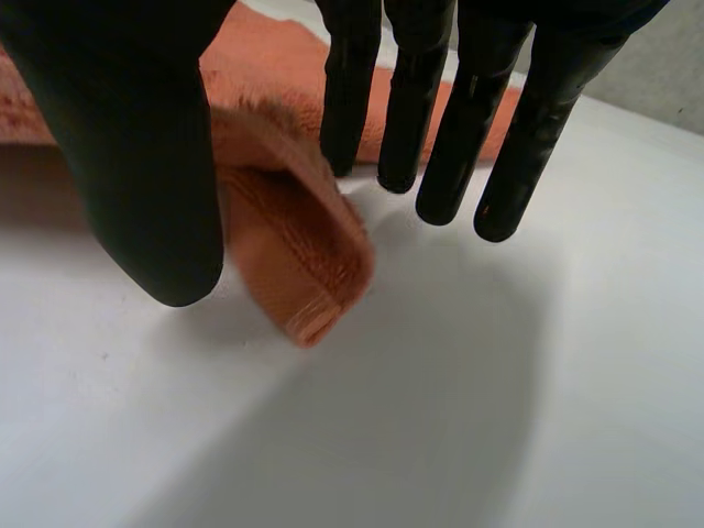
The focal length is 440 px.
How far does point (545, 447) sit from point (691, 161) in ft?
1.392

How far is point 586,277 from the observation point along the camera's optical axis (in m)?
0.264

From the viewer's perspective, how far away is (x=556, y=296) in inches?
9.74

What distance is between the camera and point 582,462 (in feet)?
0.588

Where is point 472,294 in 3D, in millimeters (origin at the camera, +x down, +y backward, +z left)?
(19, -239, -68)

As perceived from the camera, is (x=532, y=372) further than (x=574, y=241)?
No

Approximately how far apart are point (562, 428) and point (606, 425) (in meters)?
0.023

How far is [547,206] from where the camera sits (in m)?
0.328

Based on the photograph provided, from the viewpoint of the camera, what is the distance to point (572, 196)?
1.141 ft

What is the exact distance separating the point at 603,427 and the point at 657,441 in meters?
0.025

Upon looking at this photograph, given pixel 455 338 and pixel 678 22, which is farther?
pixel 678 22

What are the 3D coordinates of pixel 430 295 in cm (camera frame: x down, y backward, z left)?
(1.9, -23.3, -4.4)

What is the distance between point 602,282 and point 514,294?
0.064 meters

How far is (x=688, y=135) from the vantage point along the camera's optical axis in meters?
0.500

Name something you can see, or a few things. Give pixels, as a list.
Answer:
- towel [298,264]
- table [495,417]

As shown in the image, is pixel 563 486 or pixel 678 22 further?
pixel 678 22

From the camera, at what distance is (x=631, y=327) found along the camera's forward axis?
0.238m

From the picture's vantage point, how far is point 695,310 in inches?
10.07
